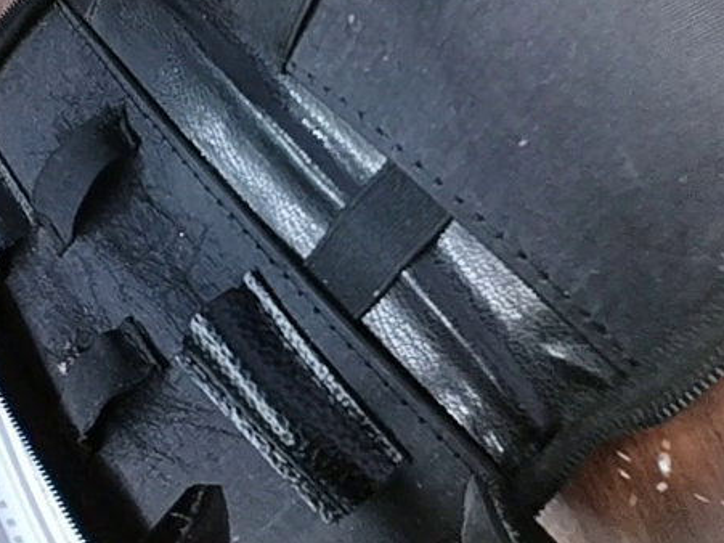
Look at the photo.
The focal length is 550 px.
In the camera picture, the vertical way to aim at the black case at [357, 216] is up.
The sideways correction needed to align the end effector with the black case is 0.003 m right.
Measured along the approach axis, the fingertips are short of the black case by 0.039 m.
